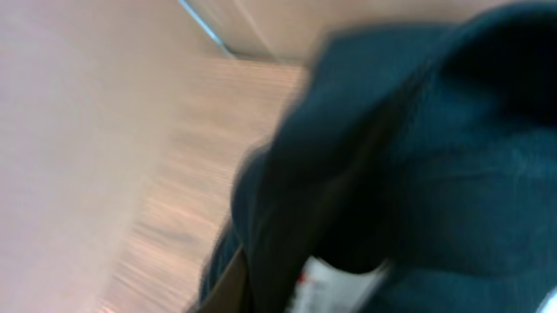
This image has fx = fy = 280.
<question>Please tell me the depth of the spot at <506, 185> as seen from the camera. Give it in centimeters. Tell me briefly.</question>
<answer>Close to 12.4 centimetres.</answer>
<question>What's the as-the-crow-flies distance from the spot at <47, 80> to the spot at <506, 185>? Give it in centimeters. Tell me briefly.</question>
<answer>About 36.6 centimetres, straight-line.</answer>
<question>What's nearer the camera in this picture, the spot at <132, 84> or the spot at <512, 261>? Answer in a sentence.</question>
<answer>The spot at <512, 261> is closer to the camera.</answer>
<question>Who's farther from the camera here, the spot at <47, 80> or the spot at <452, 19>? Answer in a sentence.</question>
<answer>The spot at <47, 80> is the farther one.</answer>
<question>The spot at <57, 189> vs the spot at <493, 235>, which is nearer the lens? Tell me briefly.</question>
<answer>The spot at <493, 235>.</answer>
